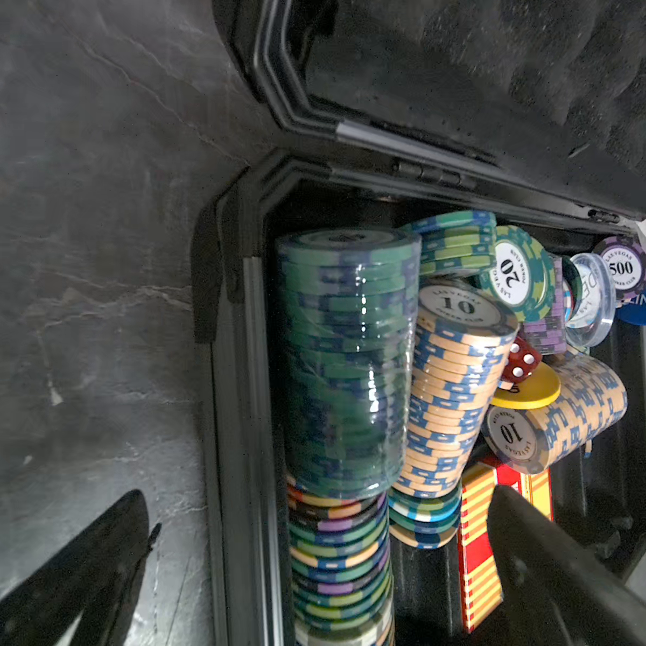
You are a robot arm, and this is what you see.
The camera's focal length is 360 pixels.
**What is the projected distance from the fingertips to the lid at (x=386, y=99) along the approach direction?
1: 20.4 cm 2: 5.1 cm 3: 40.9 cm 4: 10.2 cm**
2

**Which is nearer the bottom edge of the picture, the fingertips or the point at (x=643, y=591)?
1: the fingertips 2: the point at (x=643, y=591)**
2

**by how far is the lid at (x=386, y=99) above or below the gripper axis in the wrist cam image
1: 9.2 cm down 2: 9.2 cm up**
2

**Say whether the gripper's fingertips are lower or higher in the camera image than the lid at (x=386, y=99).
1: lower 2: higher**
1

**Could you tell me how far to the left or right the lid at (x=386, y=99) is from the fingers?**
1.9 cm right.

